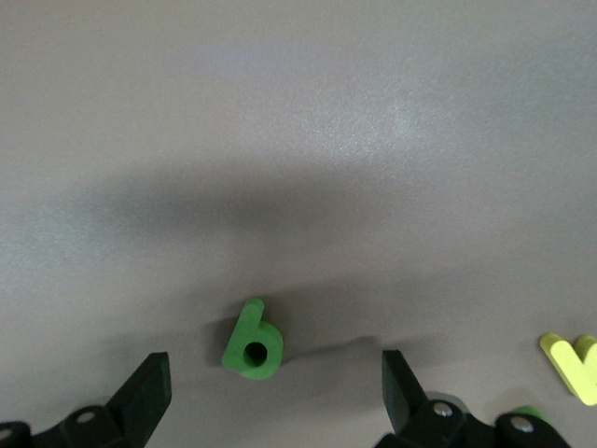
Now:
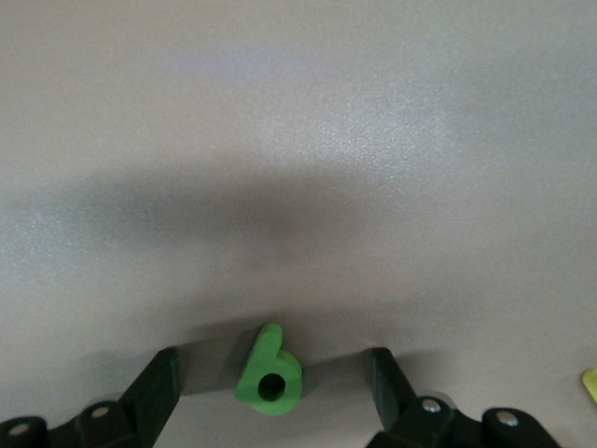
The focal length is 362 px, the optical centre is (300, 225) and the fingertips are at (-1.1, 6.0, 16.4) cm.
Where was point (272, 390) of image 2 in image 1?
[256, 357]
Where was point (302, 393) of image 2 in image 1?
[283, 359]
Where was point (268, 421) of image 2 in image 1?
[253, 385]
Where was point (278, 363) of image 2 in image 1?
[260, 332]
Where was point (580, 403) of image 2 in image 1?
[538, 365]
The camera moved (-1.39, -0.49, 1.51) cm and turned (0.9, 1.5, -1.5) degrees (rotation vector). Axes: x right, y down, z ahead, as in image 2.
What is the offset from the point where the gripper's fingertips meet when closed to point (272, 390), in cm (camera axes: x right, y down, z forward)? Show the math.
Match in image 1: (256, 357)
Lens distortion: small
Corrected for the turn = (256, 357) rotated by (-0.9, -1.5, 1.5) degrees = (243, 363)
Parallax in x = 243 - 272 = -29 px
Pixels from centre = 243 - 300 = -57 px
Depth = (focal length · move right - pixels from centre · move ahead) / parallax = (362 · (-1.39) - (-57) · 1.51) / (-29) = (-503.18 - (-86.07)) / (-29) = -417.11 / (-29) = 14.4 cm
Right of the camera = (x - centre x) · depth / focal length = (272 - 300) · 14.4 / 362 = -1.1 cm
Down from the camera = (y - centre y) · depth / focal length = (390 - 225) · 14.4 / 362 = 6.6 cm
Offset = (right, down, depth) - fingertips = (-1.1, 6.6, 14.4) - (-1.1, 6.0, 16.4) = (0.0, 0.6, -2.0) cm
Between the fingers? yes
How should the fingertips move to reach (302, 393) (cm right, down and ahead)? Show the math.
Match in image 1: (283, 359)
Lens distortion: small
Corrected for the turn = (283, 359) rotated by (-0.9, -1.5, 1.5) degrees = (270, 365)
Parallax in x = 270 - 302 = -32 px
Pixels from centre = 270 - 300 = -30 px
Depth = (focal length · move right - pixels from centre · move ahead) / parallax = (362 · (-1.39) - (-30) · 1.51) / (-32) = (-503.18 - (-45.3)) / (-32) = -457.88 / (-32) = 14.3 cm
Right of the camera = (x - centre x) · depth / focal length = (302 - 300) · 14.3 / 362 = 0.1 cm
Down from the camera = (y - centre y) · depth / focal length = (393 - 225) · 14.3 / 362 = 6.6 cm
Offset = (right, down, depth) - fingertips = (0.1, 6.6, 14.3) - (-1.1, 6.0, 16.4) = (1.2, 0.6, -2.1) cm
Between the fingers? yes
